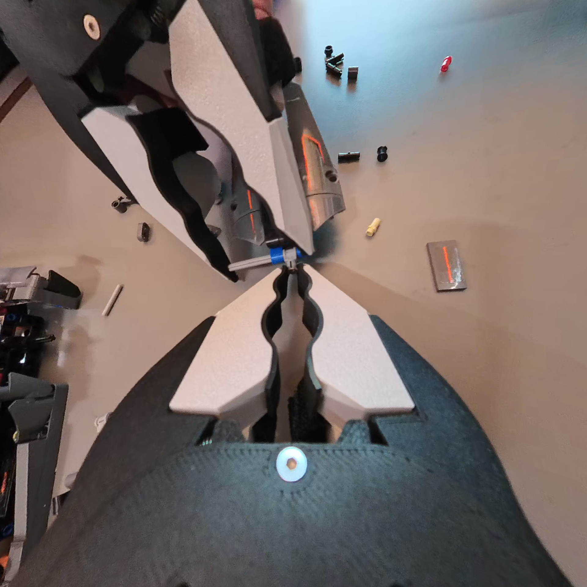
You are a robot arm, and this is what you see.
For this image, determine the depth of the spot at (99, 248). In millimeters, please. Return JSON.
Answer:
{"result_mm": 197}
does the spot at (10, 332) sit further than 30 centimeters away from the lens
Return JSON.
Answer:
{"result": false}
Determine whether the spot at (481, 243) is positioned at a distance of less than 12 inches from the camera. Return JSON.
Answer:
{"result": true}
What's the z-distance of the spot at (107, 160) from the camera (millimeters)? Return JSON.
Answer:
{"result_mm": 120}
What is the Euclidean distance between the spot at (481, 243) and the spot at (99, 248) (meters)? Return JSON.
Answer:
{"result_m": 0.275}
